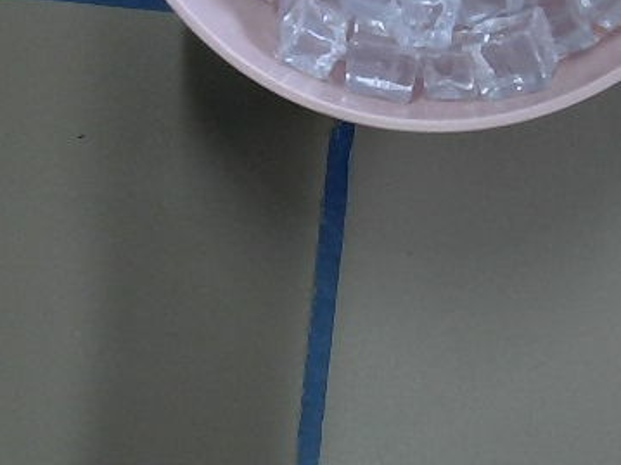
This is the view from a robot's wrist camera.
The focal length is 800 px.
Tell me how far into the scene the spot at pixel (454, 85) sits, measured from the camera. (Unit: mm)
276 mm.

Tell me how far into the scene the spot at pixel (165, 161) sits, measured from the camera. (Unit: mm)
351 mm.

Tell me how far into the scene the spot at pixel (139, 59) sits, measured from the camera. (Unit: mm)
350 mm.

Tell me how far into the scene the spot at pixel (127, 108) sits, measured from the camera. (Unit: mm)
352 mm.

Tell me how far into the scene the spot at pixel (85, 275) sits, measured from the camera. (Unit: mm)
360 mm.

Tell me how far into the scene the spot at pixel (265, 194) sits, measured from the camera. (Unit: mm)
346 mm.

